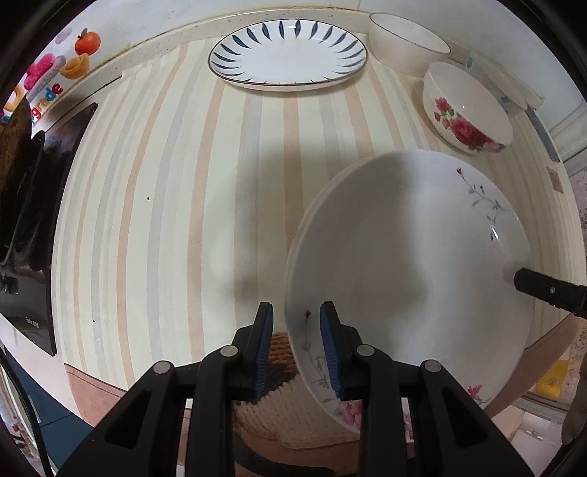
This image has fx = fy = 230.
Distance of the spot at pixel (272, 188) from the lens? In cm, please. Digits only.
18.4
the depth at the spot at pixel (216, 260)? In cm, please. Digits only.
17.5
Of the striped cream-and-peach worktop located at (165, 205) and the spot at pixel (177, 85), which is a longer way from the camera?
spot at pixel (177, 85)
For the spot at pixel (272, 372) and the blue-leaf-patterned plate located at (288, 55), whose distance to the camera is larger?
blue-leaf-patterned plate located at (288, 55)
Estimate the real-world distance between the striped cream-and-peach worktop located at (165, 205) and the blue-leaf-patterned plate located at (288, 55). In cm, please. Digits only.
24.3
Give me the depth of the spot at pixel (183, 378). In cm, please. Digits only.
6.5
Depth to the spot at pixel (142, 162), please. In cm, please. Digits only.
19.3
How far off is the spot at pixel (320, 58) from whoever took this picture? In cm, please. Digits only.
21.4
